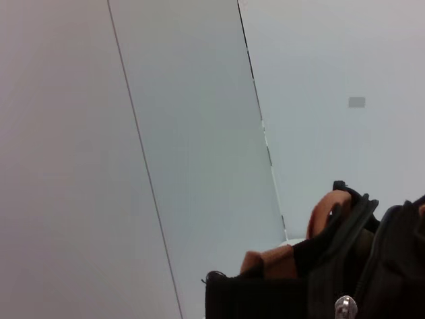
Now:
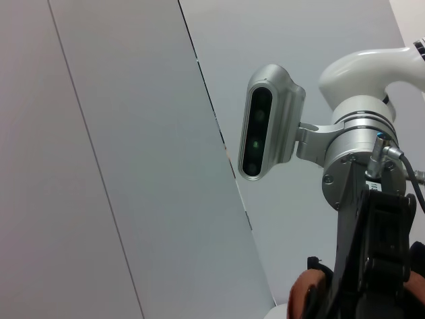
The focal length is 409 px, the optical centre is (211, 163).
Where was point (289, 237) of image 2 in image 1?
[308, 175]
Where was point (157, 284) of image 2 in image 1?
[176, 202]
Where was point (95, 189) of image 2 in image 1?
[121, 101]
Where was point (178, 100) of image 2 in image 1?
[210, 21]
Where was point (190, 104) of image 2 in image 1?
[222, 28]
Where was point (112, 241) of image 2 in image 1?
[135, 154]
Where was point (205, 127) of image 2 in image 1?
[234, 55]
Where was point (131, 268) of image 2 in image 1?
[152, 183]
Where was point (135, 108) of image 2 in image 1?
[166, 24]
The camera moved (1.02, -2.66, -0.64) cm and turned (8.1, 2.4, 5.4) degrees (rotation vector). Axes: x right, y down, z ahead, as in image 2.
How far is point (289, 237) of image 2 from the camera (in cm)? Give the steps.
In image 1: (308, 175)
Lens distortion: small
With the camera's turn undone = (308, 175) rotated by (-8.1, -2.4, -5.4) degrees = (295, 225)
Shift in y = 225 - 237 = -12 px
Pixels from centre = 225 - 163 = 62 px
Depth = (focal length * move down - pixels from centre * move ahead) / shift = (409 * (-2.66) - 62 * (-0.64)) / (-12) = (-1087.94 - (-39.68)) / (-12) = -1048.26 / (-12) = 87.4 cm
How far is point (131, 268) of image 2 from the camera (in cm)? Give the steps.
In image 1: (152, 183)
Lens distortion: small
With the camera's turn undone = (152, 183) rotated by (-8.1, -2.4, -5.4) degrees = (138, 249)
Shift in y = 249 - 268 = -19 px
Pixels from centre = 249 - 163 = 86 px
Depth = (focal length * move down - pixels from centre * move ahead) / shift = (409 * (-2.66) - 86 * (-0.64)) / (-19) = (-1087.94 - (-55.04)) / (-19) = -1032.9 / (-19) = 54.4 cm
